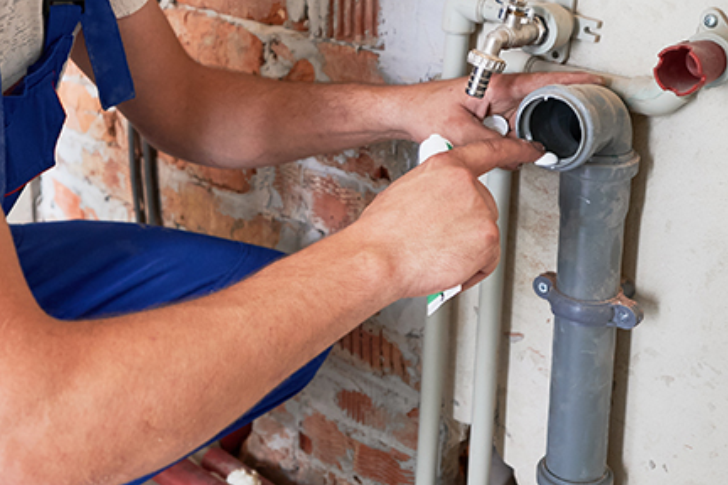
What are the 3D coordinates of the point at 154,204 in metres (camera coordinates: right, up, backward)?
(-0.30, 0.05, -1.52)

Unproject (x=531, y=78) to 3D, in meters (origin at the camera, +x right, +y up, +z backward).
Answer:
(0.16, 0.16, -1.02)

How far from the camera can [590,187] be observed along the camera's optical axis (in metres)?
0.99

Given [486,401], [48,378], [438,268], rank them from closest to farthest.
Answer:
[48,378] < [438,268] < [486,401]

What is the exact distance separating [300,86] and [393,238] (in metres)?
0.34

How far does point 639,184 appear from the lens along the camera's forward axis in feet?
3.40

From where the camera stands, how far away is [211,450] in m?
1.53

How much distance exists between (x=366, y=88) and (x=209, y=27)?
1.09 ft

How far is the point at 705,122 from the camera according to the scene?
3.18 ft

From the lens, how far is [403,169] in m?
1.21

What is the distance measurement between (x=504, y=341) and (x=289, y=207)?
33 cm

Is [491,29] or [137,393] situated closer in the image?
[137,393]

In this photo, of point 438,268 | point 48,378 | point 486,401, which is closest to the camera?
point 48,378

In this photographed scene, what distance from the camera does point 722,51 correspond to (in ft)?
2.96

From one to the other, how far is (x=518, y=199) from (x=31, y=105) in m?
0.51

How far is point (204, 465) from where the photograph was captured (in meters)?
1.53

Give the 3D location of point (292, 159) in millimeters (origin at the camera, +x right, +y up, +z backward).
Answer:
(-82, 95, -1211)

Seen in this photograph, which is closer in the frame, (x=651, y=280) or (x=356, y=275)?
(x=356, y=275)

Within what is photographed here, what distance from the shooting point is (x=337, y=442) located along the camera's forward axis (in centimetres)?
142

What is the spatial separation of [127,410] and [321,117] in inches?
18.5

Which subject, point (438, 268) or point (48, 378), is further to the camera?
point (438, 268)

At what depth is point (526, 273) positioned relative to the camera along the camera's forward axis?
3.78 feet

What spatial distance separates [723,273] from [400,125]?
33 centimetres
